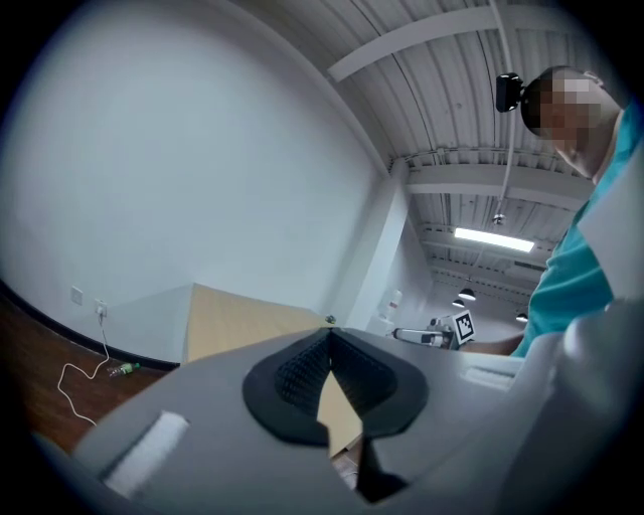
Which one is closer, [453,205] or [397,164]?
[397,164]

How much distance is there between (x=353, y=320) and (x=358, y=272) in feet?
1.68

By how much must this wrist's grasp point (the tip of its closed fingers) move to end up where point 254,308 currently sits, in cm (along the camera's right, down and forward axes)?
(-42.8, 26.1, 72.0)

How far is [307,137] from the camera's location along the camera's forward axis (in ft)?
3.20

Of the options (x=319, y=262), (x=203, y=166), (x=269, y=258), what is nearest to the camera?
(x=203, y=166)

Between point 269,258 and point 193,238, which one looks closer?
point 193,238

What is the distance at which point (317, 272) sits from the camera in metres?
1.34

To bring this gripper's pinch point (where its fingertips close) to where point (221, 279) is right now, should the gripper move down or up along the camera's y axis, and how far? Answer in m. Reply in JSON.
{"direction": "down", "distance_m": 0.090}

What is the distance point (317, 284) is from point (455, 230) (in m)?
1.99

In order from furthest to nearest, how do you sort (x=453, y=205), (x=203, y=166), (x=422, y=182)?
(x=453, y=205), (x=422, y=182), (x=203, y=166)

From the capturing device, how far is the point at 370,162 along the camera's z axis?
5.064 feet

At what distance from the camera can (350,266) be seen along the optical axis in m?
1.61

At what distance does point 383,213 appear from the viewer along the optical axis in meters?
1.58

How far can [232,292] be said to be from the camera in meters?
0.88

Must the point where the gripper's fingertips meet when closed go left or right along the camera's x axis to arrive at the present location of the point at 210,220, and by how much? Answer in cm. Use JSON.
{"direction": "left", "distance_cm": 63.8}

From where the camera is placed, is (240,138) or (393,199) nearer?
(240,138)

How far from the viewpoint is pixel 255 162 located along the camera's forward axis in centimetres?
79.7

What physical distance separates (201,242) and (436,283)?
21.080 feet

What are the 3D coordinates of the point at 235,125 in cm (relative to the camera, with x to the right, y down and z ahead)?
(-52.1, -76.8, 65.1)

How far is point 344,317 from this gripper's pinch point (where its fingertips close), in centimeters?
146.3

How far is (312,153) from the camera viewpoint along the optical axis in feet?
3.42

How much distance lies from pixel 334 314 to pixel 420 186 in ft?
6.01

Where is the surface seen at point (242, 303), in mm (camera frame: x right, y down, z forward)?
(-486, 281, 809)

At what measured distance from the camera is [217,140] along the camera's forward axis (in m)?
0.62

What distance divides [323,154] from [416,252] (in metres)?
3.07

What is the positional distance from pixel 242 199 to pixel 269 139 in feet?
1.44

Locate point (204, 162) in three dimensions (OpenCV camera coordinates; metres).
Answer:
(-0.643, -0.502, 0.613)
